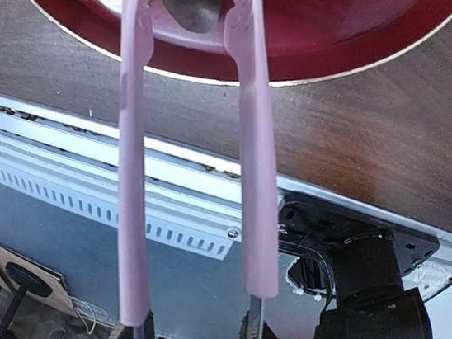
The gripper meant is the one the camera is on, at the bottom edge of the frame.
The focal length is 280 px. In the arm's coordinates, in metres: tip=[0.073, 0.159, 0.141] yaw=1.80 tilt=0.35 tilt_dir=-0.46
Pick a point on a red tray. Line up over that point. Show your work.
Red tray: pixel (331, 26)
Where the gripper would land: (237, 131)
Error right in the picture ≈ 0.052 m
Error up in the picture ≈ 0.081 m
Picture right, in the arm's axes = (cos(yaw), sin(yaw)) = (cos(1.80), sin(1.80)) = (-0.227, 0.974)
Picture up, in the arm's axes = (-sin(yaw), cos(yaw)) = (-0.974, -0.227)
Move = error right × picture right + error up × picture up = 0.052 × (-0.227, 0.974) + 0.081 × (-0.974, -0.227) = (-0.091, 0.032) m
New position = tip + move = (0.073, 0.159) + (-0.091, 0.032) = (-0.018, 0.191) m
Distance to move = √((-0.091)² + 0.032²) = 0.096 m
Lined up before moving (within 0.02 m)? 0.096 ≥ 0.02, so no
